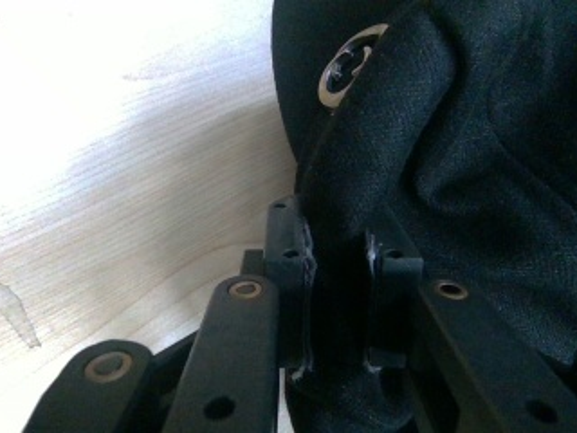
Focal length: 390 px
Is the black hat fabric at pixel x=485, y=163 nearer the camera than pixel x=69, y=150, or is it the reverse?
Going with the black hat fabric at pixel x=485, y=163.
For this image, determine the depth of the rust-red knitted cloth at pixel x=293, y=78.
The camera can't see the rust-red knitted cloth from here.
